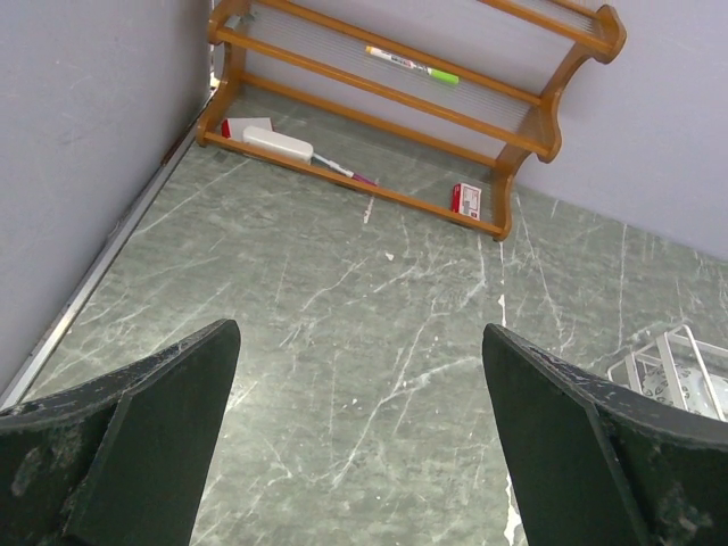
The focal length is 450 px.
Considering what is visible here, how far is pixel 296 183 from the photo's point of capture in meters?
0.665

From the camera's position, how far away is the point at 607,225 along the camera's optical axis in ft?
2.754

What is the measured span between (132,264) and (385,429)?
0.348m

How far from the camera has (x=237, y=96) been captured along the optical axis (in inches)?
28.84

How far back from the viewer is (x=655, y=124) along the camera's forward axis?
0.705 metres

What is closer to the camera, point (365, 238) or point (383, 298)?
point (383, 298)

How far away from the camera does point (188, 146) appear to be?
646mm

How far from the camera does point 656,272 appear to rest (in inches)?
31.57

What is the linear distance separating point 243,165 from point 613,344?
2.019 ft

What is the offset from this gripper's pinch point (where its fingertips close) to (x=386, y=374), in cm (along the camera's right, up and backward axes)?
(2.7, -9.9, -38.3)

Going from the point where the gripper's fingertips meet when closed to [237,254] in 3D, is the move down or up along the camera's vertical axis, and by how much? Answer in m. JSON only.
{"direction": "up", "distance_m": 0.046}

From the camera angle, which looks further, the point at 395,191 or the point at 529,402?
the point at 395,191

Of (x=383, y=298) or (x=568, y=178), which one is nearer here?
(x=383, y=298)

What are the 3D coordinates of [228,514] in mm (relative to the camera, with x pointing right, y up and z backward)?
(-124, -220, -406)

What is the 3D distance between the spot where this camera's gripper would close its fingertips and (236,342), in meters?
0.045

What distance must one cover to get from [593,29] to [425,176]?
0.309 metres

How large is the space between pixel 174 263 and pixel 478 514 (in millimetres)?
446

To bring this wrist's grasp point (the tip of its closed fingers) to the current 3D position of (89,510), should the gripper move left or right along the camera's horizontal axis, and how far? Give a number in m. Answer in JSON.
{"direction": "left", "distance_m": 0.046}

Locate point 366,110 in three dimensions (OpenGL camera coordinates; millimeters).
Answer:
(7, 291, -782)

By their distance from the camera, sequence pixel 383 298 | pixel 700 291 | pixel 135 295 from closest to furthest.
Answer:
1. pixel 135 295
2. pixel 383 298
3. pixel 700 291

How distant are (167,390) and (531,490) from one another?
0.287ft

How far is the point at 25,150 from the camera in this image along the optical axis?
360 mm

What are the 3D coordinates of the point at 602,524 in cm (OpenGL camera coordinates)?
(4.1, -4.2, -7.4)

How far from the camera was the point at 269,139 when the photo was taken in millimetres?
648

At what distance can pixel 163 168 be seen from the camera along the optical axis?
0.617 meters

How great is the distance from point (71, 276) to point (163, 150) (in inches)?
9.28

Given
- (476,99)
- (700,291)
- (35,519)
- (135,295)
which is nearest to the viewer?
(35,519)
